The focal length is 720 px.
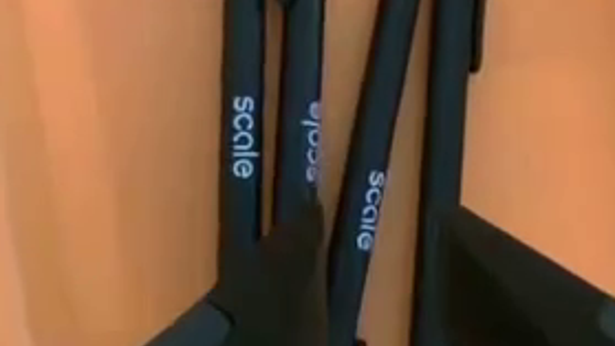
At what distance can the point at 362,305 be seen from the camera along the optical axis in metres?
0.171

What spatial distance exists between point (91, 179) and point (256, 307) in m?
0.101

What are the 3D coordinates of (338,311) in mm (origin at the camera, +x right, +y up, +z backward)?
(7, -31, -164)

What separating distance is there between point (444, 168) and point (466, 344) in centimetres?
7.9

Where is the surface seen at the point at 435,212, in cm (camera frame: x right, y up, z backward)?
(3.0, -0.9, -16.8)

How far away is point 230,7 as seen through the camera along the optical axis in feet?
0.539

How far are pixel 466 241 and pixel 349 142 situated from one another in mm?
78

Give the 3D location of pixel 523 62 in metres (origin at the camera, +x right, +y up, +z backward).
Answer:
(0.055, 0.028, -0.179)

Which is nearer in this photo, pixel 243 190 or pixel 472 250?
pixel 472 250

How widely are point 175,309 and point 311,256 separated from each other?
86 millimetres

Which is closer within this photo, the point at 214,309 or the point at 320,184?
the point at 214,309

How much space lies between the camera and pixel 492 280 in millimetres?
83

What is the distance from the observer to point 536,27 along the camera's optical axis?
180mm

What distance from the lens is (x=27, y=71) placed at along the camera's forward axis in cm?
16.3

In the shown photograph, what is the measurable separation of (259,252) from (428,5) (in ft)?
0.351

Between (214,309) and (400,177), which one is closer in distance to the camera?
(214,309)

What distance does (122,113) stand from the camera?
16.6 cm

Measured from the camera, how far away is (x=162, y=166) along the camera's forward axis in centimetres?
16.7

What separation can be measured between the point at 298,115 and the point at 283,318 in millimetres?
96

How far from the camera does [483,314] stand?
0.087 m

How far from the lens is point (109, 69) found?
0.544ft
